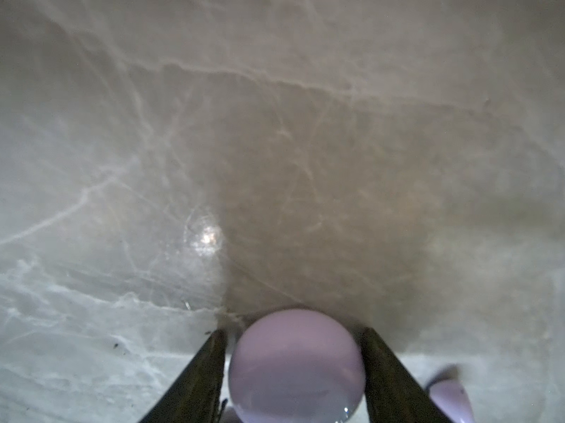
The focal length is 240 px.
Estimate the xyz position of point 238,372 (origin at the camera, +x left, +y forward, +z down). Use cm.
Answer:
(1.4, 7.8, 4.9)

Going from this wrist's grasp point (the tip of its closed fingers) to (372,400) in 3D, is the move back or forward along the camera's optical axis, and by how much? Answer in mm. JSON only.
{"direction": "back", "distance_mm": 20}

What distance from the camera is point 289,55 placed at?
0.210 feet

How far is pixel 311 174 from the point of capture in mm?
75

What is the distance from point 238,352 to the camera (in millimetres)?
81

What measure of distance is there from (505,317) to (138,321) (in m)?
0.14

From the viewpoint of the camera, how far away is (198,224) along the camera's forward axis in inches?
3.21

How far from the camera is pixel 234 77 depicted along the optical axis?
2.61 inches

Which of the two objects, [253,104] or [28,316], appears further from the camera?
[28,316]

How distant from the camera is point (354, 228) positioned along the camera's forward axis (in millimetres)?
80

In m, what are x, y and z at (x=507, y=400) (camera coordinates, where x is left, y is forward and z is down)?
(-0.105, 0.107, 0.083)

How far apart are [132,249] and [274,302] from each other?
0.176 feet

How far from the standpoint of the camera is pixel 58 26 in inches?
2.51

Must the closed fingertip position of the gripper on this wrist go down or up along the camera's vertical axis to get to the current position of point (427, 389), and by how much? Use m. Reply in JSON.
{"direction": "down", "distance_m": 0.026}

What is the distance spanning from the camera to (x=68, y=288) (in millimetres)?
92

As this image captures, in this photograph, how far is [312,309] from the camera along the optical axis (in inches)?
3.63

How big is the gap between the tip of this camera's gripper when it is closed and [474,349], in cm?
7.7

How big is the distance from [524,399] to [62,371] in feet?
0.68

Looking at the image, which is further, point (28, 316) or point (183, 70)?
point (28, 316)

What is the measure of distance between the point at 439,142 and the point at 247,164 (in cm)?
5.9

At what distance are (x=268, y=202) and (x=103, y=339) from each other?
88 millimetres

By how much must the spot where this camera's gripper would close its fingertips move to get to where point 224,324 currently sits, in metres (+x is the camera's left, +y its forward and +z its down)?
(0.027, 0.000, -0.008)

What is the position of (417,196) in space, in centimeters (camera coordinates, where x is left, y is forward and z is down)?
(-4.4, 7.6, -0.4)

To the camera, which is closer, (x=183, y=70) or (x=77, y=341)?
(x=183, y=70)

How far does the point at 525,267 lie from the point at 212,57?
12.4 centimetres
